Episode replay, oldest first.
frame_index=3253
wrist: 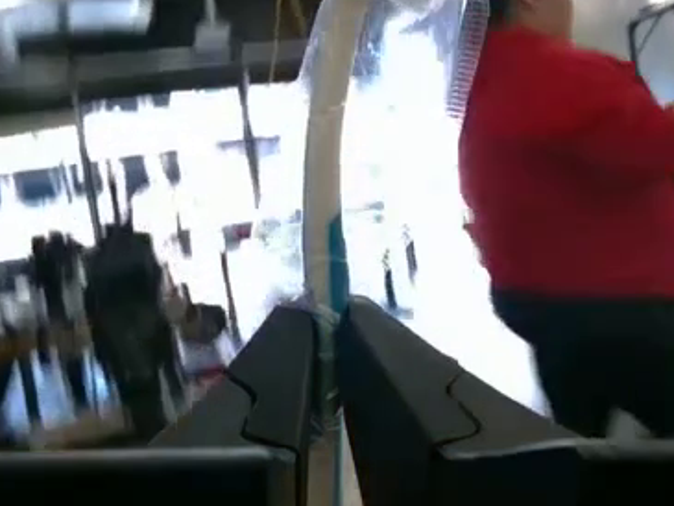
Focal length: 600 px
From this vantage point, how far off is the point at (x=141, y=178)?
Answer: 3.81 metres
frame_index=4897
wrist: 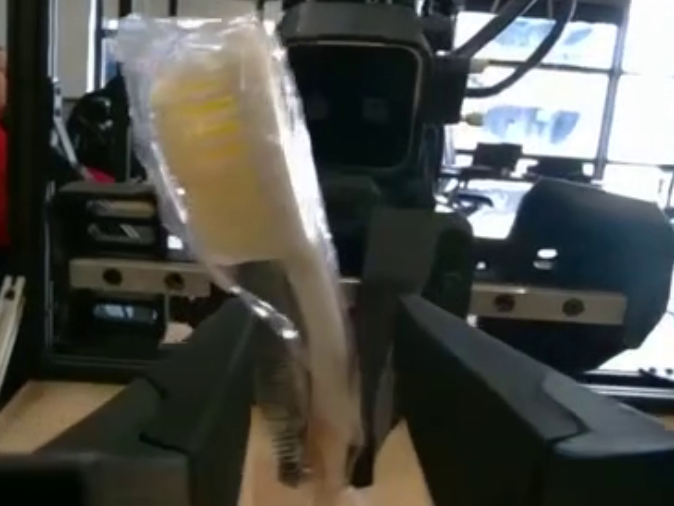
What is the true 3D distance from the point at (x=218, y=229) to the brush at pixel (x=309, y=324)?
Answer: 0.02 metres
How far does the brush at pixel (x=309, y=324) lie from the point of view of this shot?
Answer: 0.10 metres
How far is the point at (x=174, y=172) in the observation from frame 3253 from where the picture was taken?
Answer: 3.87 metres
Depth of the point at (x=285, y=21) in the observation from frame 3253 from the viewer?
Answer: 4.10 metres
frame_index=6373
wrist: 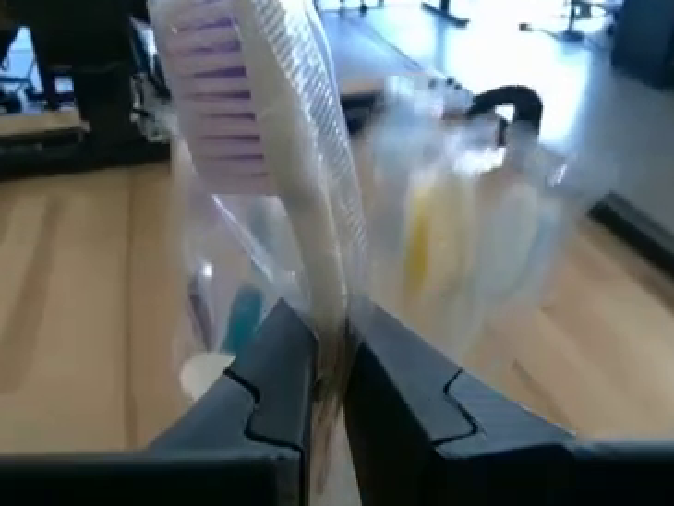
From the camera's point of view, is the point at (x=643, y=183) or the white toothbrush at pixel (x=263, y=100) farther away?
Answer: the point at (x=643, y=183)
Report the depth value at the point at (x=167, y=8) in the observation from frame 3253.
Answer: 3.84 metres
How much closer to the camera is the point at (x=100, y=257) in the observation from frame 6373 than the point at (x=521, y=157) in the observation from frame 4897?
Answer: 3.46 metres
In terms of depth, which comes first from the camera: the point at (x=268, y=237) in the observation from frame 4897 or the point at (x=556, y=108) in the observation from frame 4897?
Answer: the point at (x=268, y=237) in the observation from frame 4897
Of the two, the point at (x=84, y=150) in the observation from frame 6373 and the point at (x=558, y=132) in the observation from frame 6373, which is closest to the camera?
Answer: the point at (x=84, y=150) in the observation from frame 6373
